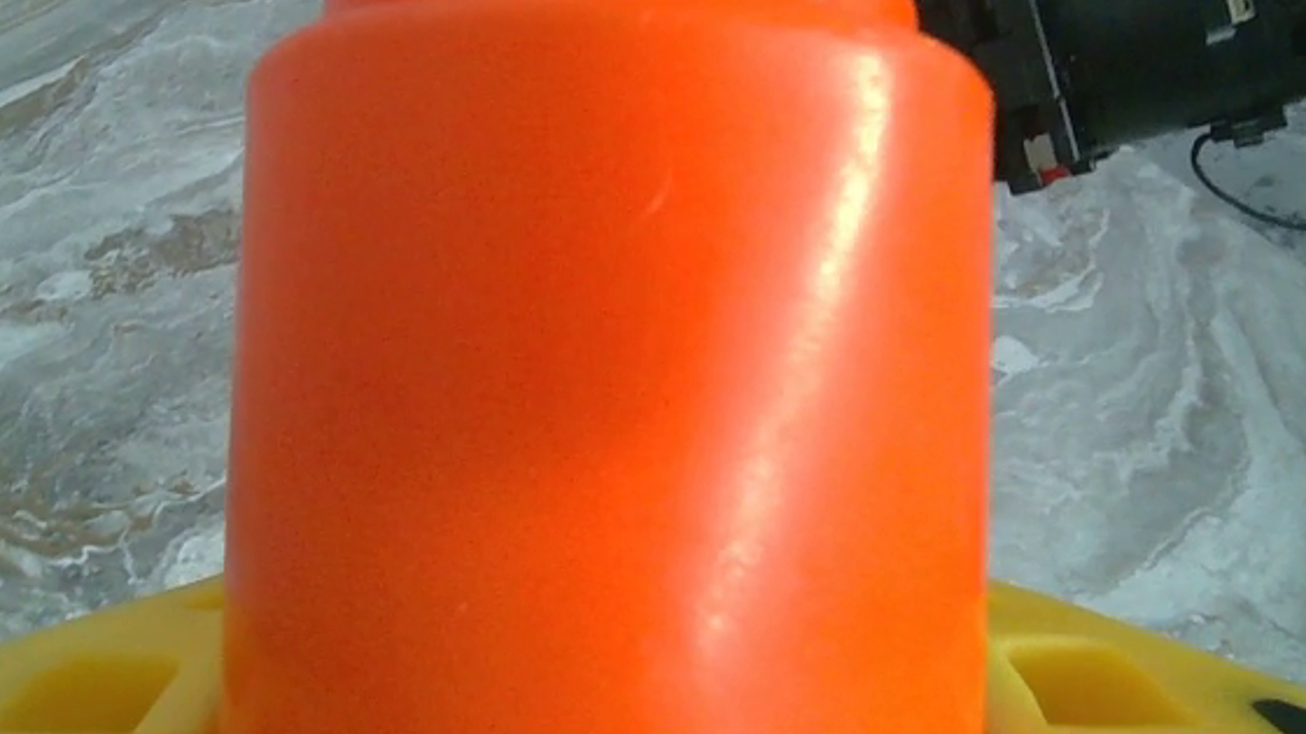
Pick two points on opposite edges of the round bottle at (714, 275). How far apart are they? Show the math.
True size ~ 4.8 cm
Edges: (243, 269), (989, 280)
Apparent size = sqrt((989 - 243)**2 + (280 - 269)**2) = 746 px
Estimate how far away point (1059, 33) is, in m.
0.247
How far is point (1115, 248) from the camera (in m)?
0.507
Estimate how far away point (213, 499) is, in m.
0.294
